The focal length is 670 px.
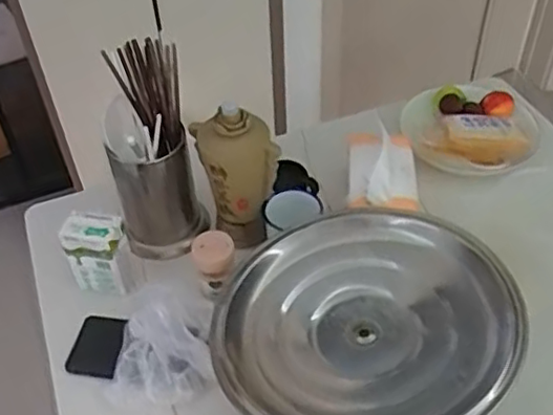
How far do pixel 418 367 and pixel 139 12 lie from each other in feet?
3.489

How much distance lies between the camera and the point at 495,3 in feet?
6.571

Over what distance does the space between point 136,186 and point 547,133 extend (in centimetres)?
60.1

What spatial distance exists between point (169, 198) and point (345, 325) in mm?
276

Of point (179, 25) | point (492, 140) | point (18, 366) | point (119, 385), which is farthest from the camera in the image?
point (18, 366)

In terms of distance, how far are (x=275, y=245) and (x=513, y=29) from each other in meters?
1.592

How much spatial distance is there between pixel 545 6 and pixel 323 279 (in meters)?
1.612

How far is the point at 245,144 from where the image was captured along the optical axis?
0.746 m

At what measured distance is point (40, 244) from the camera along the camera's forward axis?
1250mm

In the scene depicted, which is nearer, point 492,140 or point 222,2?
point 492,140

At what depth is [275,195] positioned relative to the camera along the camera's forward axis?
2.751ft

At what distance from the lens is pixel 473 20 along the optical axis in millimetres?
2027

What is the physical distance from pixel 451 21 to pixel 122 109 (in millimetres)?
1479

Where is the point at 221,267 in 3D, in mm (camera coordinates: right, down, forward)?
(-63, 70, 772)

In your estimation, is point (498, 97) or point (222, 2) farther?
point (222, 2)

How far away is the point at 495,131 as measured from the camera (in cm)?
92.8

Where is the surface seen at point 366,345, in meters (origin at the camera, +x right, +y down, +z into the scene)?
(0.093, 0.143, 0.693)

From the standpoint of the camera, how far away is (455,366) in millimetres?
637

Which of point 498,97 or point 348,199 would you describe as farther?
point 498,97

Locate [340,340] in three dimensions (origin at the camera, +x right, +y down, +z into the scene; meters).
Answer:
(0.067, 0.140, 0.706)

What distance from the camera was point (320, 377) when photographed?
624 mm

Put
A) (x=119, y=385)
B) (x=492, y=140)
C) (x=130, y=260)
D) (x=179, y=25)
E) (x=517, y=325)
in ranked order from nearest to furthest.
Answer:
1. (x=517, y=325)
2. (x=119, y=385)
3. (x=130, y=260)
4. (x=492, y=140)
5. (x=179, y=25)

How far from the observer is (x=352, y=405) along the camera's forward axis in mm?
615
